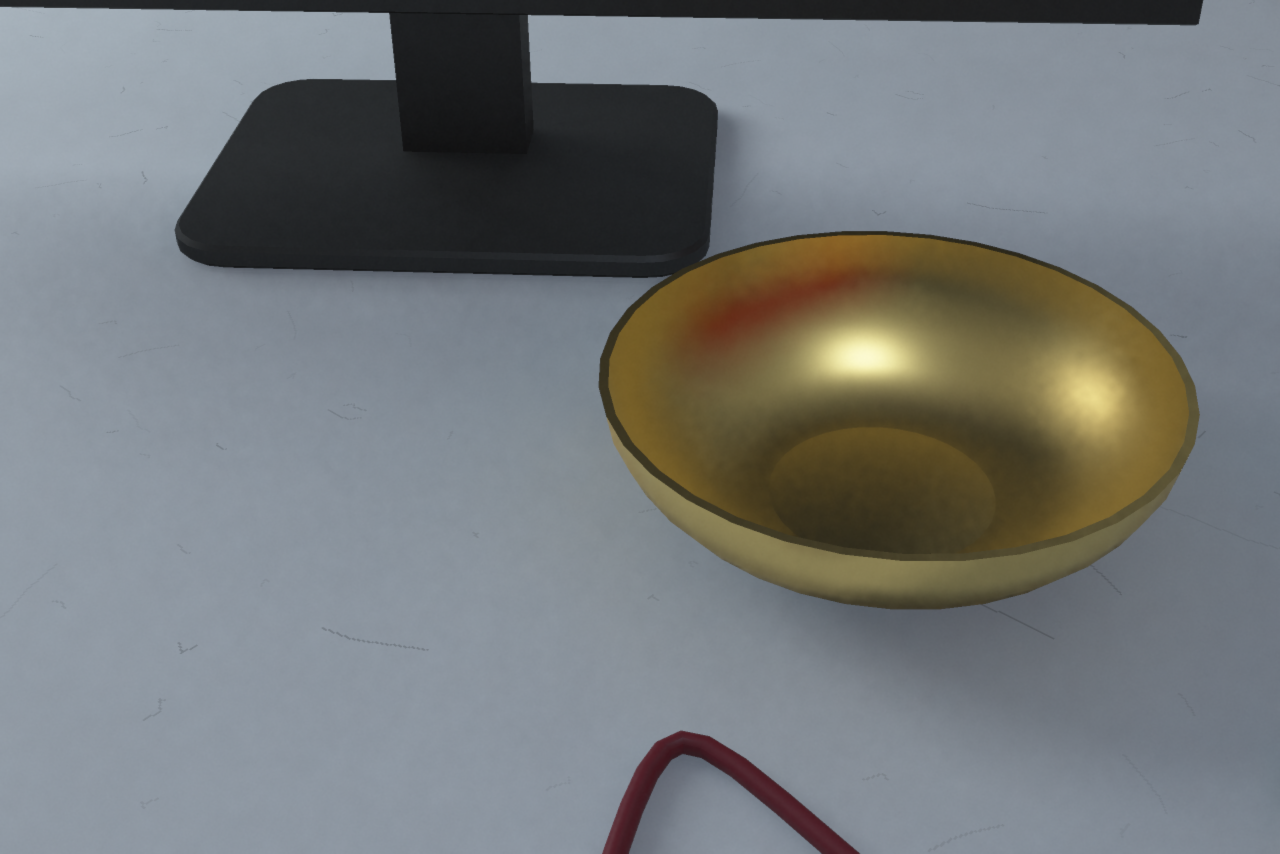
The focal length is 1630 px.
Q: Out of the monitor at (498,148) and the bowl at (896,415), which one is the farther away?
A: monitor
Q: depth from camera for the spot at (245,378)
Report lengths in inches. Digits only.
A: 23.3
Q: The spot at (484,85) vs the spot at (245,39), which is nearer the lens?
A: spot at (484,85)
Q: Check the photo: how much farther is the spot at (693,93) than the spot at (935,358)? Report lengths in inches. Digits only.
A: 7.9
Q: What is the depth value of the spot at (600,205)? Report lengths in inches. Digits only.
A: 26.7
Q: Say the depth of the spot at (310,302). Report lengths in inches. Digits only.
A: 25.0
Q: Using depth, how far is the bowl at (896,415) from the monitor at (498,148)? Report lengths in inches. Digits only.
A: 9.7
